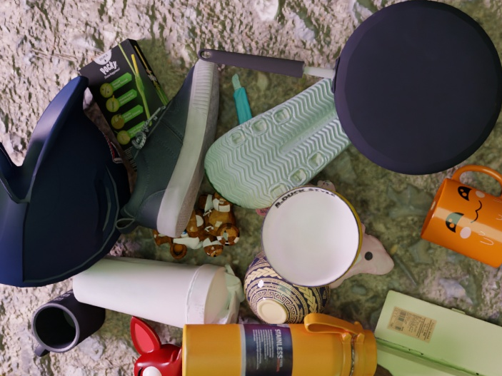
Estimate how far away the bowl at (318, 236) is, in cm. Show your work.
Edges: (261, 234), (363, 234)
Actual size across the line of sight: about 11.9 cm
Apparent size = 363 - 261 = 102 px
Focal length: about 660 px
Depth = focal length * actual size / apparent size = 660 * 11.9 / 102 = 77.0 cm
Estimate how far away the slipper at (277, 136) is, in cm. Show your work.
Edges: (213, 187), (338, 118)
Actual size across the line of sight: about 17.4 cm
Apparent size = sqrt((338 - 213)^2 + (187 - 118)^2) = 143 px
Depth = focal length * actual size / apparent size = 660 * 17.4 / 143 = 80.3 cm
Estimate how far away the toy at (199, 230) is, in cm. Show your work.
Edges: (169, 251), (232, 204)
Actual size across the line of sight: about 10.2 cm
Apparent size = sqrt((232 - 169)^2 + (251 - 204)^2) = 79 px
Depth = focal length * actual size / apparent size = 660 * 10.2 / 79 = 85.2 cm
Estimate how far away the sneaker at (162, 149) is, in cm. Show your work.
Edges: (199, 59), (152, 228)
Actual size across the line of sight: about 21.2 cm
Apparent size = sqrt((199 - 152)^2 + (228 - 59)^2) = 175 px
Depth = focal length * actual size / apparent size = 660 * 21.2 / 175 = 80.0 cm
